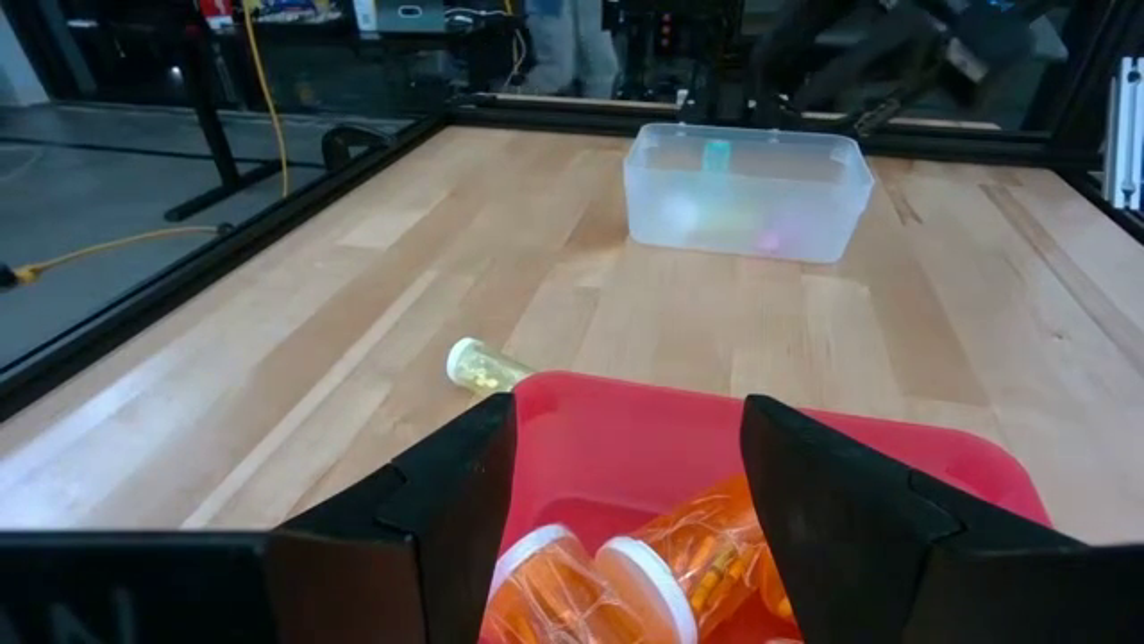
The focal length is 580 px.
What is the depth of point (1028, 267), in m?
0.448
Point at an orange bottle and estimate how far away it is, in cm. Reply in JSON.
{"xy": [555, 605], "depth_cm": 18.1}
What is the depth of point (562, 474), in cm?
26.4
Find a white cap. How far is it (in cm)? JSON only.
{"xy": [640, 578], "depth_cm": 18.4}
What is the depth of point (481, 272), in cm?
44.0
